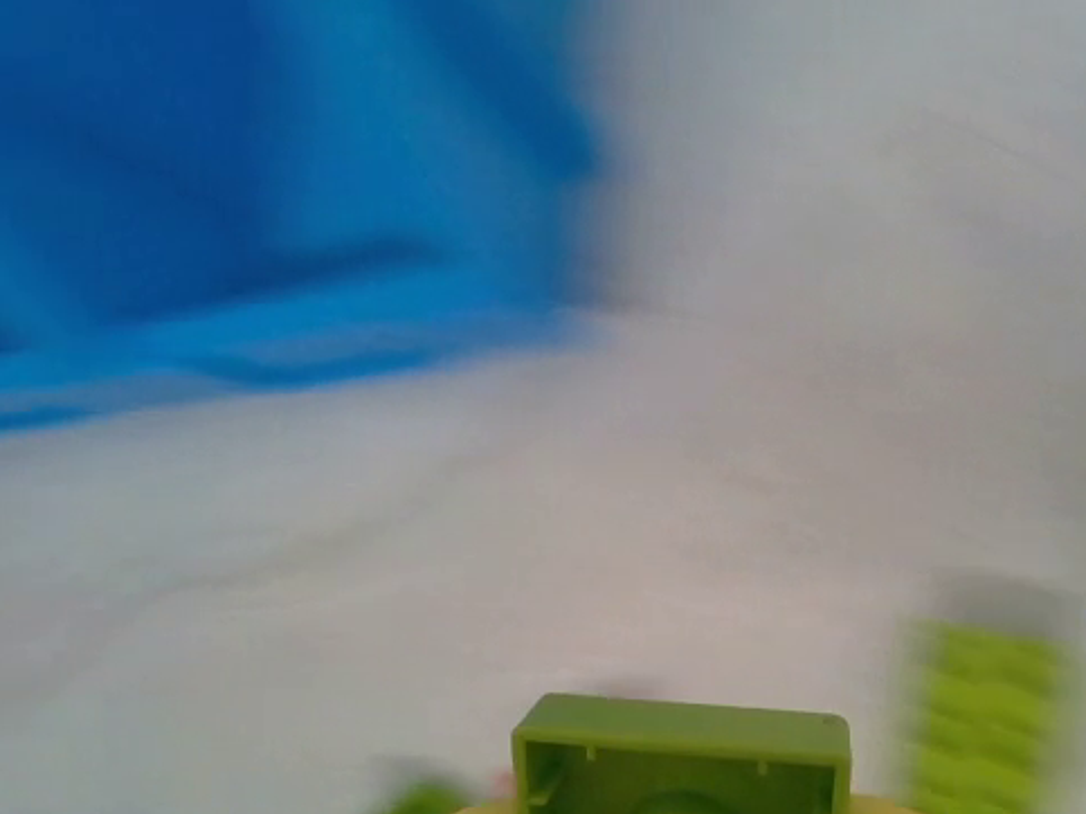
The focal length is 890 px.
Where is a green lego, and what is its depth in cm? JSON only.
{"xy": [985, 686], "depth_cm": 18.8}
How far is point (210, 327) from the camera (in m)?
0.24
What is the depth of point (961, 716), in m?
0.19
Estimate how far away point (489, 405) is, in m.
0.27
